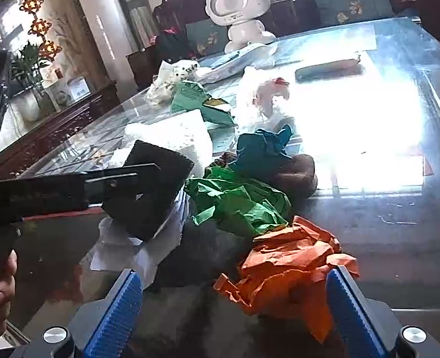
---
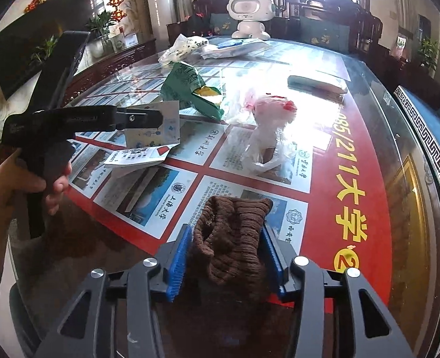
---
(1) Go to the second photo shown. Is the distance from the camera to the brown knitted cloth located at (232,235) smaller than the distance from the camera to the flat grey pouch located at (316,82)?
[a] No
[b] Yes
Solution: [b]
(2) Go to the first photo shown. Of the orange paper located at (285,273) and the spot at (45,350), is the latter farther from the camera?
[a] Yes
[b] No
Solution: [b]
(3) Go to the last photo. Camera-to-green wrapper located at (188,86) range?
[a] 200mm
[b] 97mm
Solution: [a]
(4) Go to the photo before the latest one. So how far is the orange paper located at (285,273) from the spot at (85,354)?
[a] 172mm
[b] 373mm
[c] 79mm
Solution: [c]
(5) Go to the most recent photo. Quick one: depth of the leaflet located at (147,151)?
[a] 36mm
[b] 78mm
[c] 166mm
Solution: [c]
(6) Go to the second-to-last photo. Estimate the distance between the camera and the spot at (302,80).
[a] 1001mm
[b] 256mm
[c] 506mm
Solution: [c]
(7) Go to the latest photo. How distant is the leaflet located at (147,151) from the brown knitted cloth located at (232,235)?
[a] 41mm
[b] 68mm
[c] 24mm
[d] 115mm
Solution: [d]
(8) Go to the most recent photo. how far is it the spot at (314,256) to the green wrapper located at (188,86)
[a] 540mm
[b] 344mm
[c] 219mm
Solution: [c]
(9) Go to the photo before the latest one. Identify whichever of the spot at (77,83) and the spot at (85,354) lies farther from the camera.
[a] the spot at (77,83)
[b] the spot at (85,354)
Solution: [a]
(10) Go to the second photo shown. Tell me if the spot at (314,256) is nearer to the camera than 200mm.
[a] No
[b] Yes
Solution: [b]
